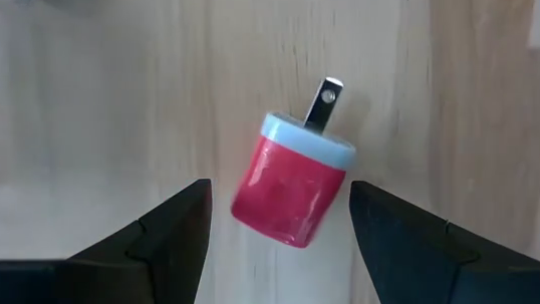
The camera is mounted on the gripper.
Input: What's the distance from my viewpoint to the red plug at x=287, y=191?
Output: 9.4 cm from the camera.
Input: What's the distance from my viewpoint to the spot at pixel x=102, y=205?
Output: 12.6 cm from the camera.
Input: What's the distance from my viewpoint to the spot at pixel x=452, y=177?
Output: 12.4 cm from the camera.
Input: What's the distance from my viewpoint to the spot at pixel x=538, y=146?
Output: 12.1 cm from the camera.
